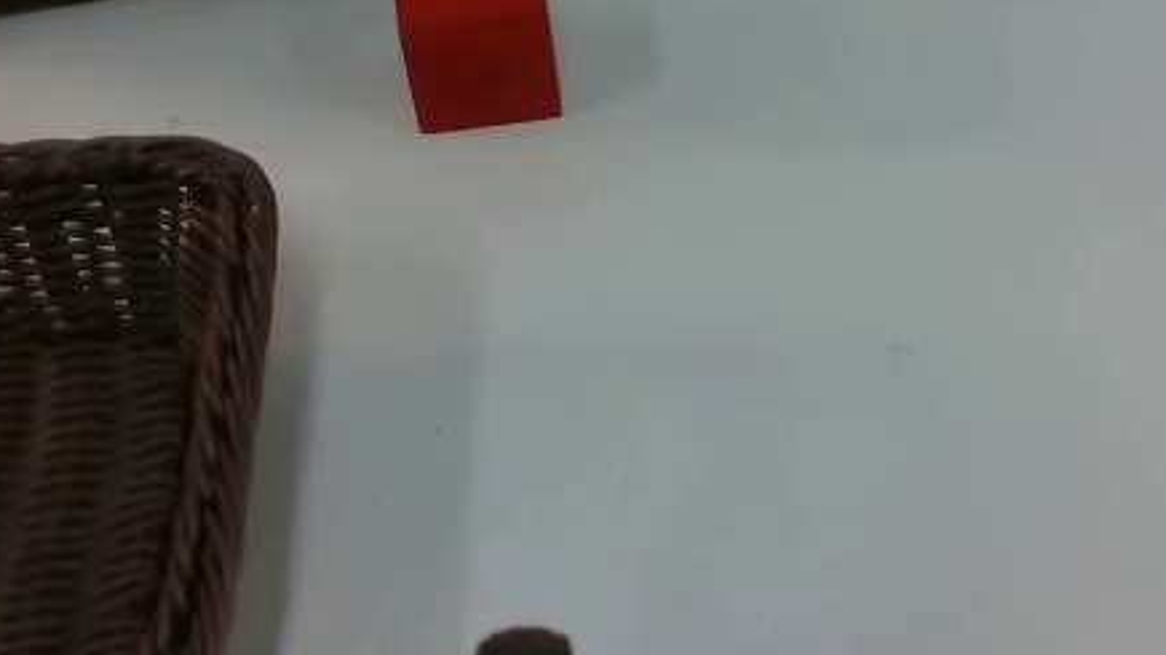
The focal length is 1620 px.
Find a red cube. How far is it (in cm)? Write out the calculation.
Location: (472, 28)
Edges: (398, 36), (550, 16)
Span in pixels = sqrt((550 - 398)^2 + (36 - 16)^2) = 153 px
Real span ≈ 4.9 cm
Depth = focal length * real span / span in pixels = 1620 * 4.9 / 153 = 51.9 cm
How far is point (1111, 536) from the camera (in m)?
0.443
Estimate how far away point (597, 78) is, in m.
0.572
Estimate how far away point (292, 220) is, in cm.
53.5
